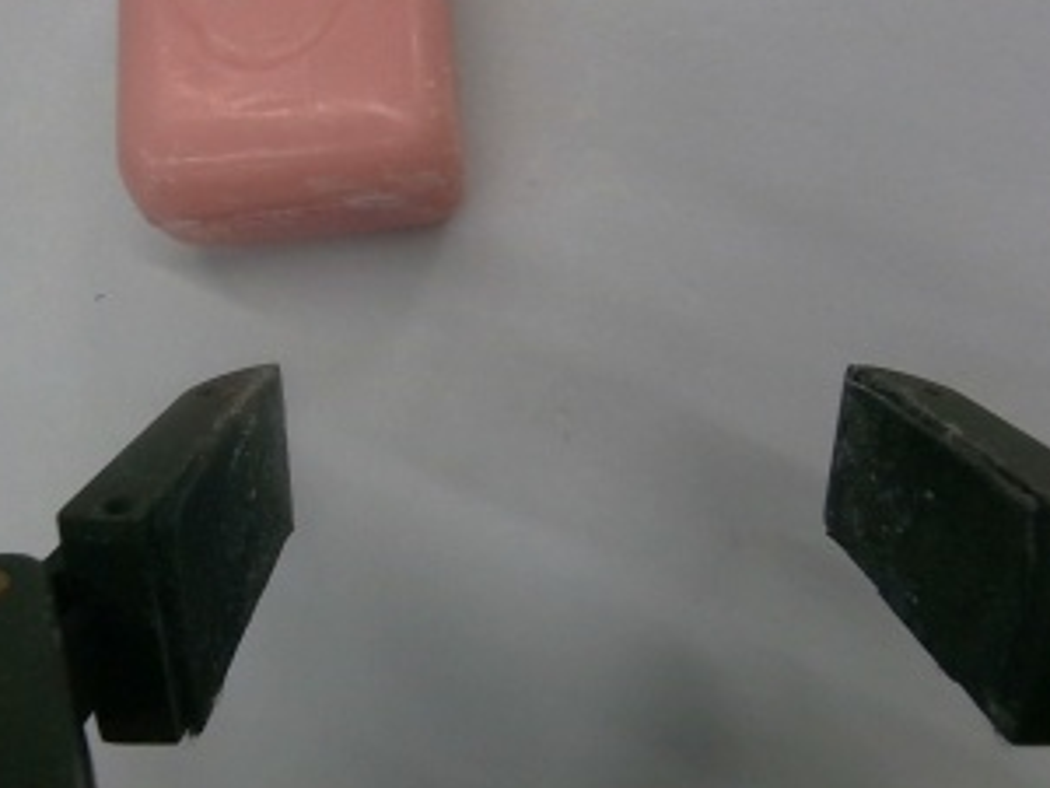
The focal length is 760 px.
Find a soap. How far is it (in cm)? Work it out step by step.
Position in the image: (285, 89)
Endpoints: (120, 96), (456, 96)
Apparent span = 456 - 120 = 336 px
Physical span ≈ 5.0 cm
Distance from the camera = focal length × physical span / apparent span = 760 × 5.0 / 336 = 11.3 cm
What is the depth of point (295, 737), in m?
0.12
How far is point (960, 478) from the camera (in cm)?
7.2
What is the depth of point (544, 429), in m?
0.13
